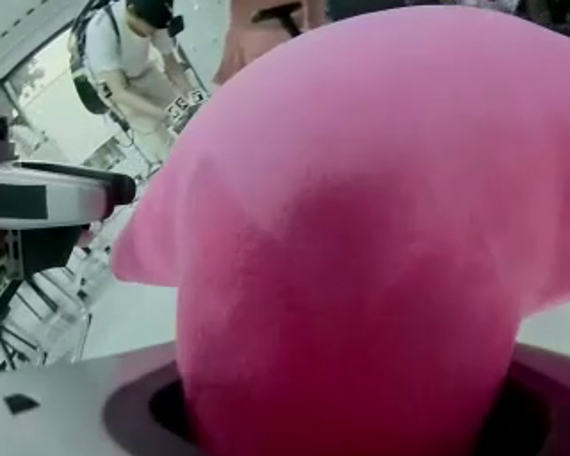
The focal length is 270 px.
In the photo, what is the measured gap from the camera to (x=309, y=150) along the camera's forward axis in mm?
61

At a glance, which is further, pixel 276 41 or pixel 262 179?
pixel 276 41

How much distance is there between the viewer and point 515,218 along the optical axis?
5.1 centimetres

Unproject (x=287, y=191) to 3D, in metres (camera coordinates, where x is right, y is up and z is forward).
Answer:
(0.001, 0.008, 0.062)

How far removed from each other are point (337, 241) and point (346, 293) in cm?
1.2

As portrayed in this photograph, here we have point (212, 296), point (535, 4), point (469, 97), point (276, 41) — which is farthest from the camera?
point (276, 41)

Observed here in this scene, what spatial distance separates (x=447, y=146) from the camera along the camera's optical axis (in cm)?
5.2

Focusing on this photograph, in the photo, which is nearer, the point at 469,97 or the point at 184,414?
the point at 469,97

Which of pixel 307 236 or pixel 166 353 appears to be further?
pixel 166 353

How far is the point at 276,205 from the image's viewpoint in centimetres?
6.3

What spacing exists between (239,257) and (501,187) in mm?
67

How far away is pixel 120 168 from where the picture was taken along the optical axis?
3.830m

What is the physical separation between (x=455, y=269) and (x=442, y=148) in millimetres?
29

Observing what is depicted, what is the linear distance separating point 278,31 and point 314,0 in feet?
0.744

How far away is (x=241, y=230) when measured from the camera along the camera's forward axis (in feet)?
0.223

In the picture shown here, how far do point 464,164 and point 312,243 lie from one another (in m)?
0.040

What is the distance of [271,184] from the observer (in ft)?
0.209

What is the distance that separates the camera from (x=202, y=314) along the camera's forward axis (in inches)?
2.86

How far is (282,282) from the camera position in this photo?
2.57 inches

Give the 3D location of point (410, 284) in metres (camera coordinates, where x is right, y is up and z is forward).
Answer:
(0.028, -0.014, 0.057)

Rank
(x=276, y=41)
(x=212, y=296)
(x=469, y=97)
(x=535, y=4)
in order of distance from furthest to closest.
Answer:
(x=276, y=41)
(x=535, y=4)
(x=212, y=296)
(x=469, y=97)

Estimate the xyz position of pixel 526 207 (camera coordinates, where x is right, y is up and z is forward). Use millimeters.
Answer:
(60, 4, 50)

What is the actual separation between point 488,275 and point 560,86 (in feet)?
0.189
